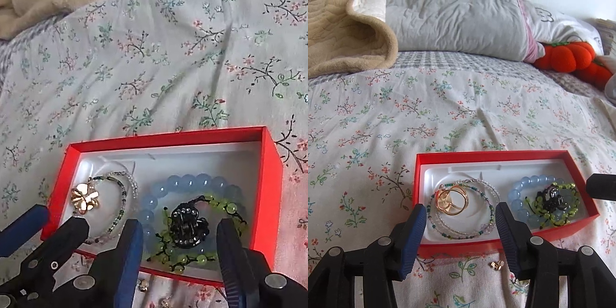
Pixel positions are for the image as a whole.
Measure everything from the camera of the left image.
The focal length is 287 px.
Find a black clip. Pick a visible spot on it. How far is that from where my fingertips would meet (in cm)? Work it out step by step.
Where the fingertips would meet: at (184, 233), depth ≈ 12.9 cm
Black clip: at (188, 227), depth ≈ 16.2 cm
Ahead = object depth − fingertip depth = 16.2 − 12.9 = 3.3 cm
Right of the fingertips ≈ 0.3 cm
Down from the fingertips ≈ 0.5 cm
Total distance = √(ahead² + right² + down²) = √(3.3² + 0.3² + 0.5²) = 3.4 cm
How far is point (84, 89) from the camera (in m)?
0.394
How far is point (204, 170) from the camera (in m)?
0.189
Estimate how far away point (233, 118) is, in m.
0.242
